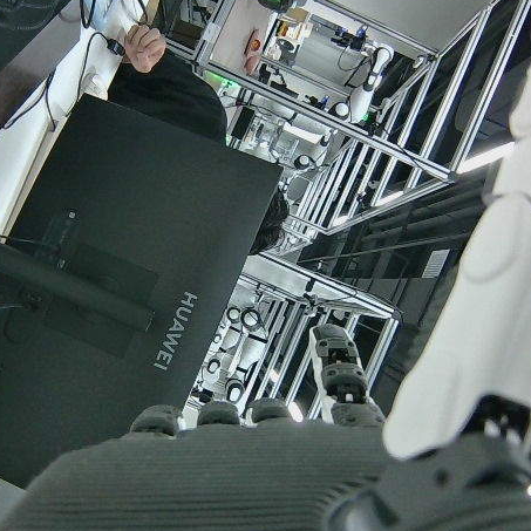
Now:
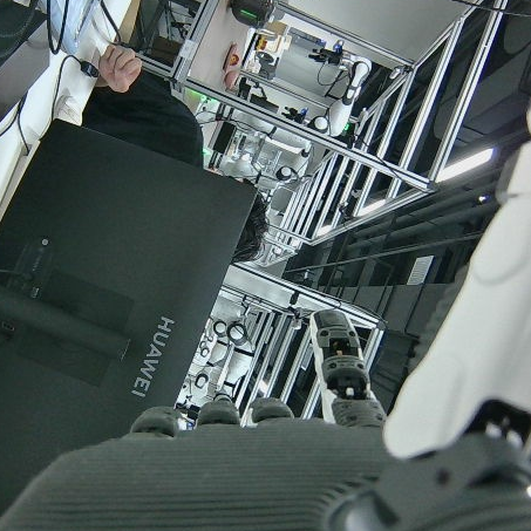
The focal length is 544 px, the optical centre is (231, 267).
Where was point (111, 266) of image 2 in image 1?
[137, 241]
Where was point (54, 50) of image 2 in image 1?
[85, 25]
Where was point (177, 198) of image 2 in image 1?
[203, 175]
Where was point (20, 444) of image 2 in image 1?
[44, 412]
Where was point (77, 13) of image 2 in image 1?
out of view
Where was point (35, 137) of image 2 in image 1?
[61, 113]
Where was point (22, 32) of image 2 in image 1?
[56, 4]
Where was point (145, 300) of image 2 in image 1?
[170, 275]
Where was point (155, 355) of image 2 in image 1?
[177, 329]
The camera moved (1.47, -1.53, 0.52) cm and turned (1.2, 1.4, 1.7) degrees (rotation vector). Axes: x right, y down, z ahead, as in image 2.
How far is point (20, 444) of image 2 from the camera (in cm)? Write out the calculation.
Match in image 1: (44, 412)
Lens distortion: small
With the camera's turn undone = (44, 412) rotated by (-1.2, -1.4, -1.7) degrees = (32, 431)
Shift in y = 431 − 444 = -13 px
Pixels from centre = 431 − 267 = 164 px
Depth = (focal length × move down − pixels from centre × move ahead) ÷ shift = (544 × (-1.53) − 164 × 0.52) ÷ (-13) = (-832.32 − 85.28) ÷ (-13) = -917.6 ÷ (-13) = 70.6 cm
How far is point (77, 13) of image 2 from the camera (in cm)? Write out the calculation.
Match in image 1: out of view, so can't triangulate
Depth by eye ≈ 87.4 cm
